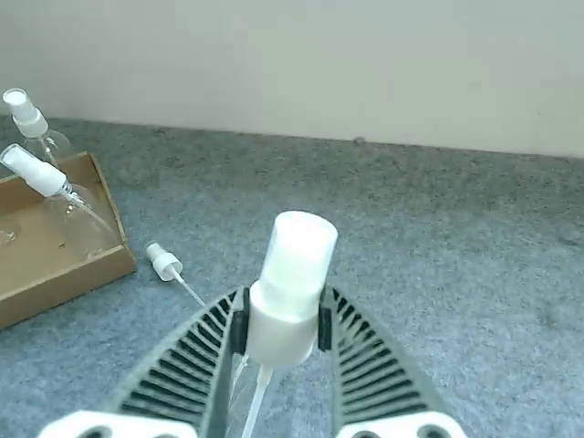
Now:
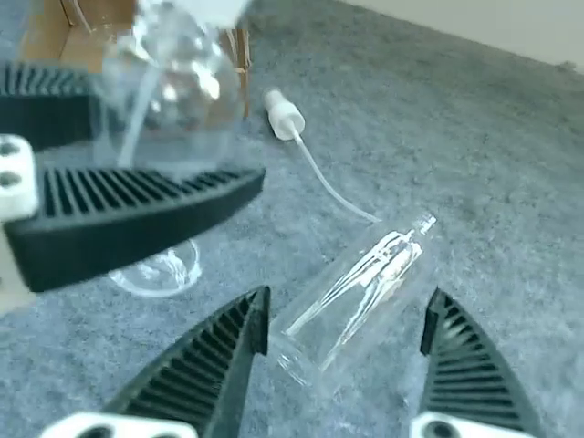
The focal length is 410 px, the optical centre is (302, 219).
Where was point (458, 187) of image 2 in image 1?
hidden
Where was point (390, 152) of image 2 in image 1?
[250, 262]
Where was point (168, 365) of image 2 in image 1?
on the gripper
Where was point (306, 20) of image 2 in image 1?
[160, 159]
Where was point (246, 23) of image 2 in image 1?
[112, 178]
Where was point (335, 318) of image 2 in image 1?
[239, 411]
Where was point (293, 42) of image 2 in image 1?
[155, 185]
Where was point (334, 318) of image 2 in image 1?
[238, 410]
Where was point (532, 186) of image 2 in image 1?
[349, 254]
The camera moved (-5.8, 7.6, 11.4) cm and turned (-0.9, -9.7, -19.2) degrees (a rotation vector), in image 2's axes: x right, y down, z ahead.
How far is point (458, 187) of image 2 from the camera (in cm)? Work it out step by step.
Match in image 1: hidden, so can't triangulate
Estimated depth ≈ 27.9 cm
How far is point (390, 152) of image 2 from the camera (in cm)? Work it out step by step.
Match in image 1: (250, 262)
Lens distortion: small
With the camera's turn undone = (250, 262) rotated by (0.9, 9.7, 19.2) degrees = (308, 247)
Disparity in y = 247 - 152 = 95 px
Pixels from centre = 247 - 219 = 28 px
Depth = (focal length · move down - pixels from centre · move ahead) / disparity = (410 · 7.6 - 28 · 11.4) / 95 = (3116 - 319.2) / 95 = 2796.8 / 95 = 29.4 cm
